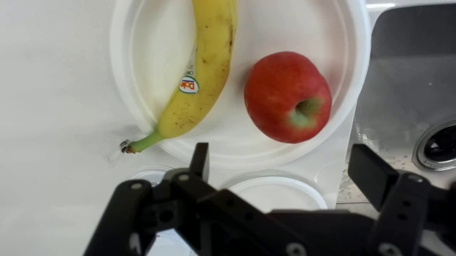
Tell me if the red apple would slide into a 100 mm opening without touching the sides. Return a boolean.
True
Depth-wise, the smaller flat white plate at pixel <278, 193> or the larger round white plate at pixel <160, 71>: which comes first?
The larger round white plate
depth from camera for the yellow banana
Approx. 215 mm
